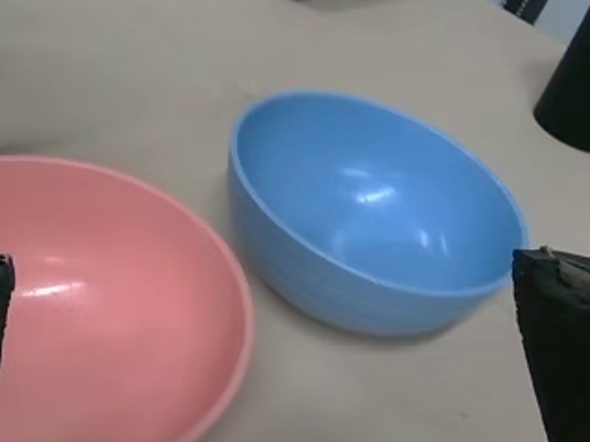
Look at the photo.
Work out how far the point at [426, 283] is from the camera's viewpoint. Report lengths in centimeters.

32.7 cm.

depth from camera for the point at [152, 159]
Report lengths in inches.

14.2 in.

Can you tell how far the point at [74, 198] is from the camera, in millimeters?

266 mm.

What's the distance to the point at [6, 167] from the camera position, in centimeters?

25.4 cm.

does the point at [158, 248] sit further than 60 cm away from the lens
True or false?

False.

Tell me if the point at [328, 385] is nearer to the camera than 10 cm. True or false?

False.

